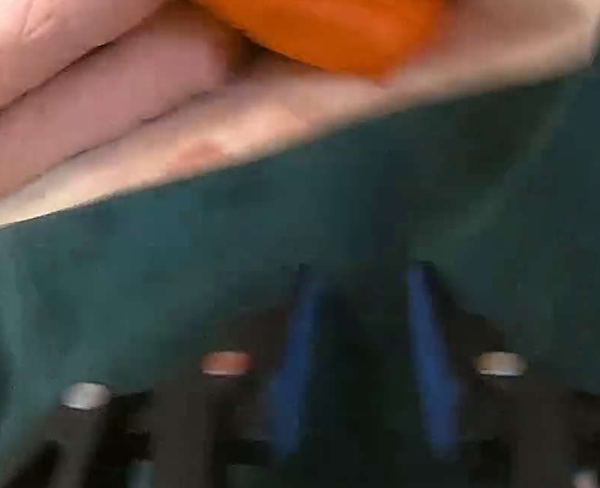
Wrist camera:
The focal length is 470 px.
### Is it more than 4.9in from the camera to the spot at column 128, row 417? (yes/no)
No

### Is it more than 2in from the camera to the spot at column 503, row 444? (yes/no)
Yes

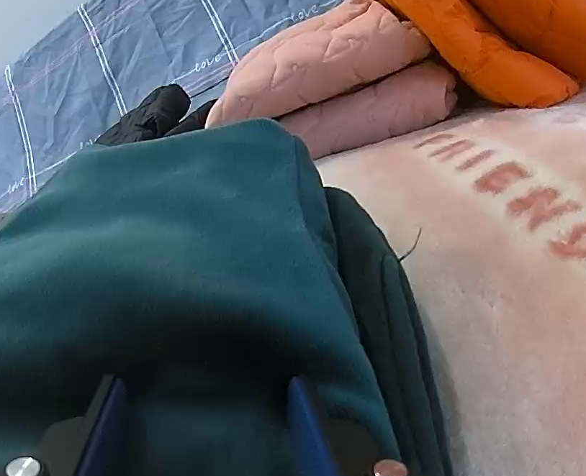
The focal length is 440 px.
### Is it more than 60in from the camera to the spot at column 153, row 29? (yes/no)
No

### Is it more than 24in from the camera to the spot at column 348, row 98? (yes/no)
No

